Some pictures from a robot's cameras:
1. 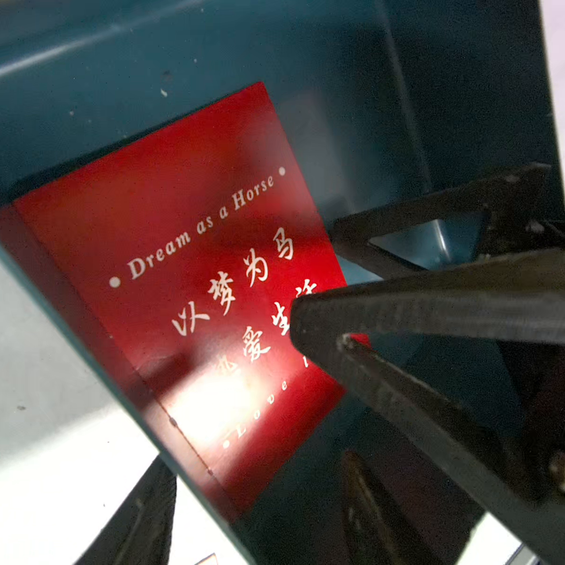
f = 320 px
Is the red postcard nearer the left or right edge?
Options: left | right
left

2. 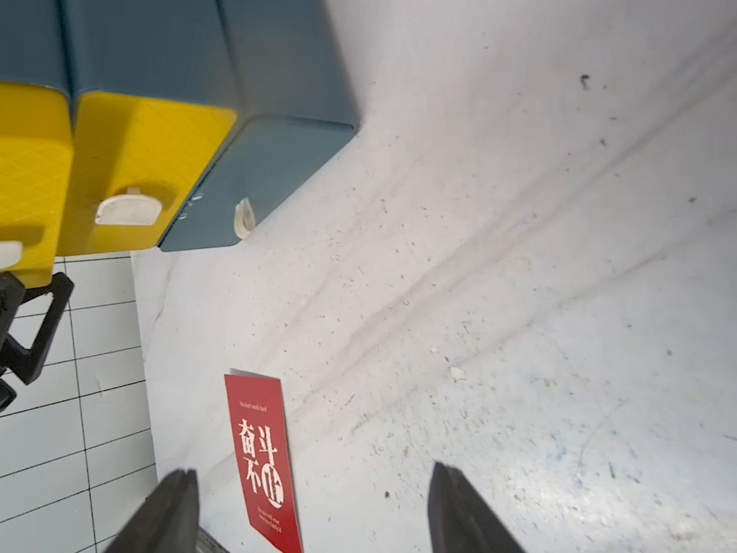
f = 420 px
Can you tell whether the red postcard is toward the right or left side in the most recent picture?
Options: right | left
left

